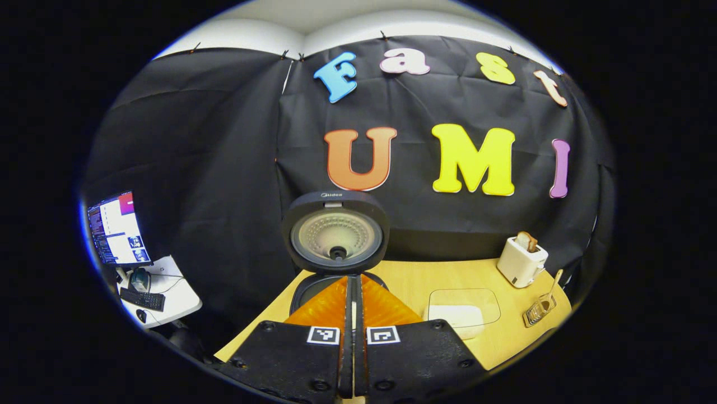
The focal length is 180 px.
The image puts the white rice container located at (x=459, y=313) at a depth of 0.335m.
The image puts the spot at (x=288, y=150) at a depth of 0.775m.
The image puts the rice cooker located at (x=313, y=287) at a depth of 0.353m.
